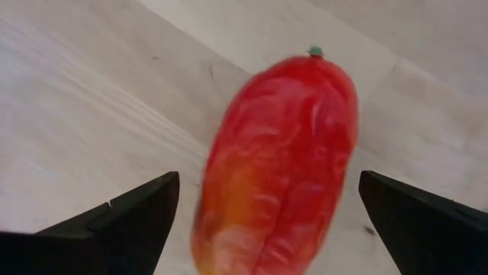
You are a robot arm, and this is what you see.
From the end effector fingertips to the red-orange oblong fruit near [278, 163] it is 0.029m.
